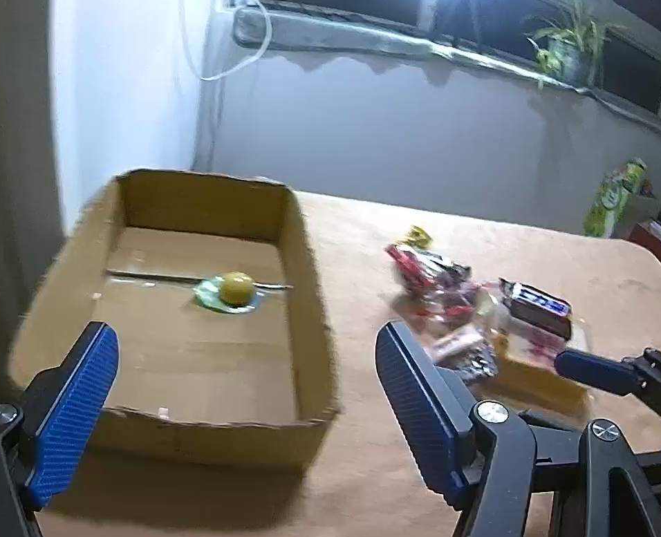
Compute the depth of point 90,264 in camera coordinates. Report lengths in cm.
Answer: 28.7 centimeters.
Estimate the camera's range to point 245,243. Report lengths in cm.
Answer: 40.3 centimeters.
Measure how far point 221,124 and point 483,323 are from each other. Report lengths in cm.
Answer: 72.4 centimeters.
